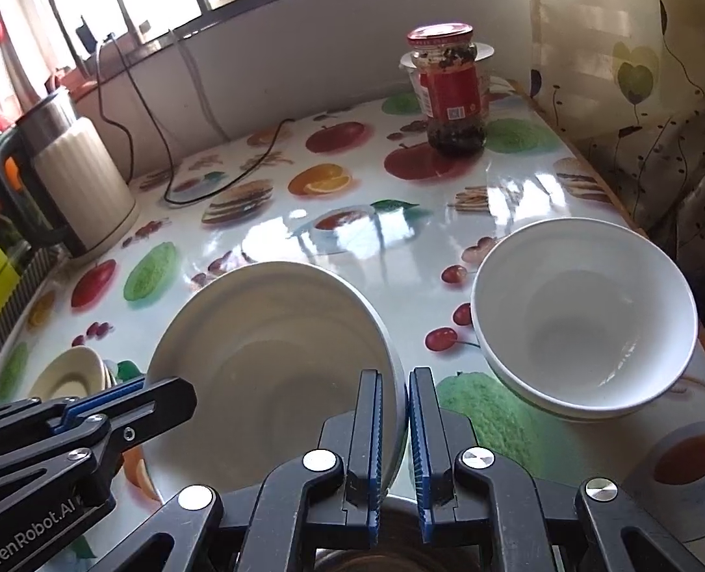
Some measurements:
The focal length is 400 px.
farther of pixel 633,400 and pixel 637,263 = pixel 637,263
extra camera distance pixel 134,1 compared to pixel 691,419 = 12.6 in
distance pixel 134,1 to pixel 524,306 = 28.9 in
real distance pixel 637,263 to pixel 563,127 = 14.8 in
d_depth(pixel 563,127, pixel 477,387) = 9.1 in
